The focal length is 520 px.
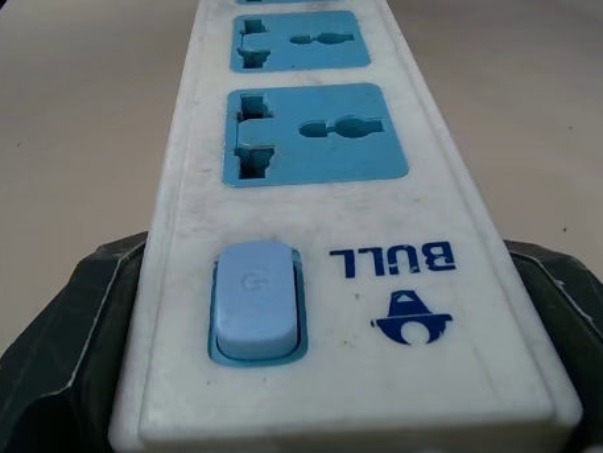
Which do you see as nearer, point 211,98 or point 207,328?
point 207,328

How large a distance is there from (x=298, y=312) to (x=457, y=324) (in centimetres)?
2.0

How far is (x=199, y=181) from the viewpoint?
8.5 cm

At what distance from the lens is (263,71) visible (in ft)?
0.36

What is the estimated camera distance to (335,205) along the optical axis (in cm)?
8.0

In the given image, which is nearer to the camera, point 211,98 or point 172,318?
point 172,318

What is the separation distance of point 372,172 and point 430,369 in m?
0.03

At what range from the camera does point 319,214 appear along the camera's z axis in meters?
0.08

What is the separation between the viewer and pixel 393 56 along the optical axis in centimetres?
11.6

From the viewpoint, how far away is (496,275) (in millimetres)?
71

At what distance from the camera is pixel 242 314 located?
6.4 centimetres

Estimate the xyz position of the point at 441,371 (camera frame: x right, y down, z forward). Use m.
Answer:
(0.016, 0.017, 0.063)

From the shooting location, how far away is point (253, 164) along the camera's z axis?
92mm

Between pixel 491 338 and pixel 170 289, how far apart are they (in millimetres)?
41

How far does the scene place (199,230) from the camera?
7.6 centimetres

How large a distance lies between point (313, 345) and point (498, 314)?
0.02 m

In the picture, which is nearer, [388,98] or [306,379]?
[306,379]

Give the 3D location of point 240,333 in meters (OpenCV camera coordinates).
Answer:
(-0.007, 0.013, 0.062)

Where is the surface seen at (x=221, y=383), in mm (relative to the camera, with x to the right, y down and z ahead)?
(-10, 18, 62)

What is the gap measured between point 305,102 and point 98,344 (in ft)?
0.20

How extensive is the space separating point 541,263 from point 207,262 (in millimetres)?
49
